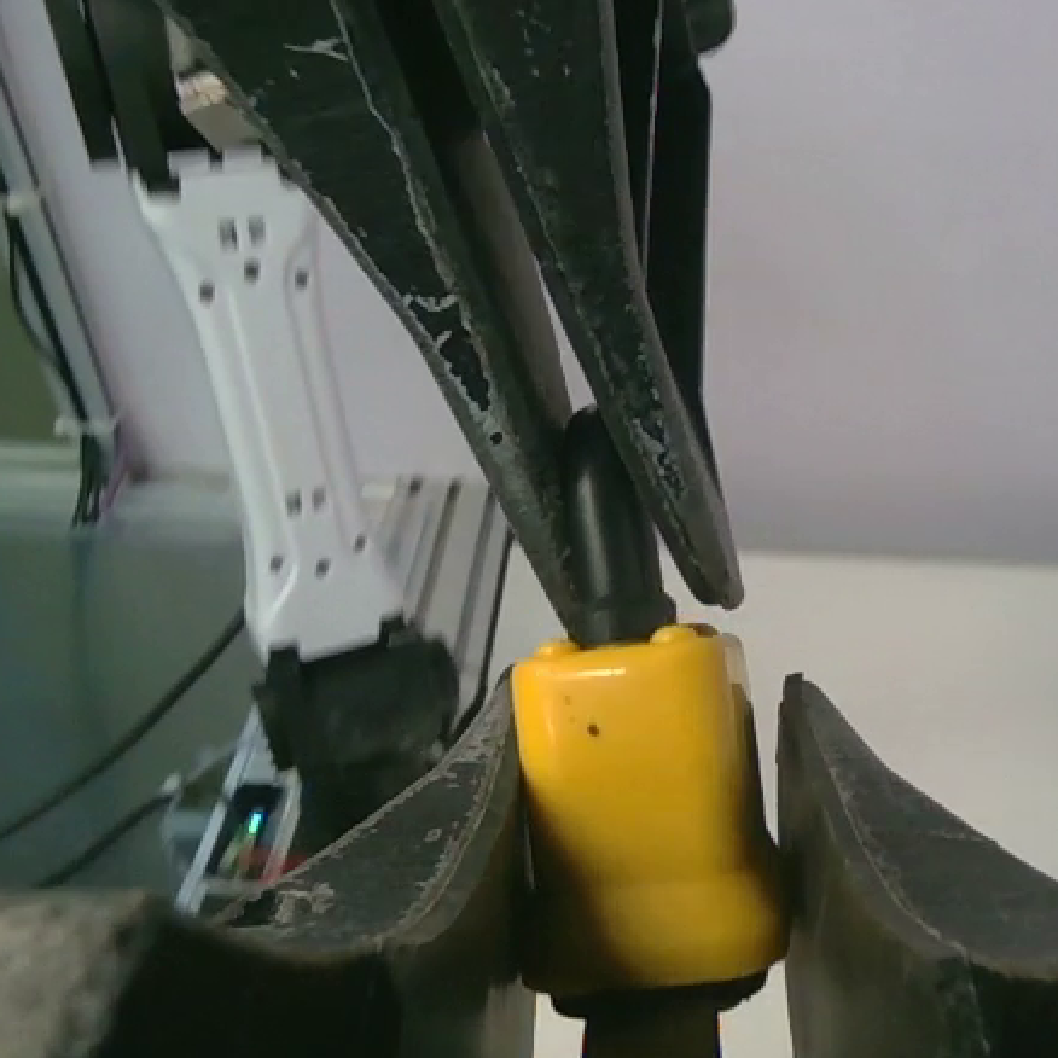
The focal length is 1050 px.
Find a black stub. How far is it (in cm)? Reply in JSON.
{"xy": [612, 549], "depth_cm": 10.8}
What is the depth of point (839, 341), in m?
0.73
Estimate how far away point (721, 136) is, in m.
0.64
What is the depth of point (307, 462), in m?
0.42
